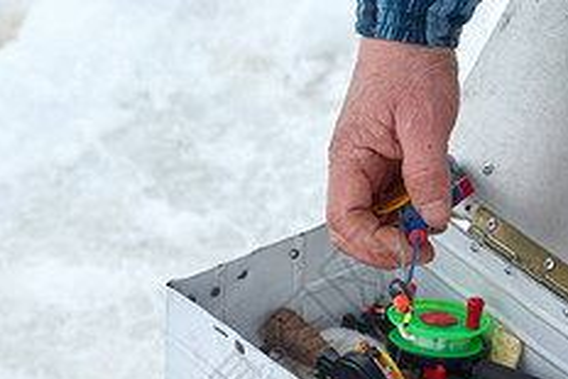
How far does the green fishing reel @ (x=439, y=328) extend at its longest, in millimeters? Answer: around 67 millimeters
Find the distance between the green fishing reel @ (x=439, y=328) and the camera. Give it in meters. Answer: It's about 1.231 meters away.
